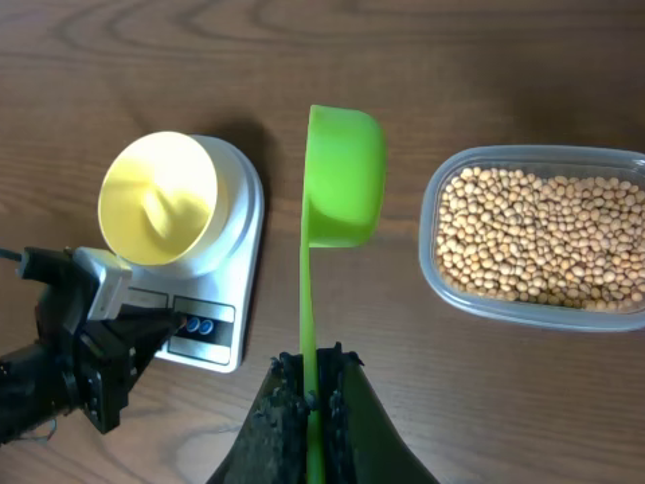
Need depth of pixel (449, 222) from the camera. Use inches. A rough figure will do. Reply in plain English.
It's 12 inches away.

As seen in the photo, which lies farther from the camera: pixel (246, 85) or pixel (505, 410)? Reply in plain English.
The farther one is pixel (246, 85).

Camera distance of pixel (465, 31), in inches? A rough figure will do. Reply in plain English.
16 inches.

Estimate the true distance between pixel (465, 31) and pixel (505, 410). Use inches. A rough figure will do. Reply in plain English.
Roughly 13 inches in a straight line.

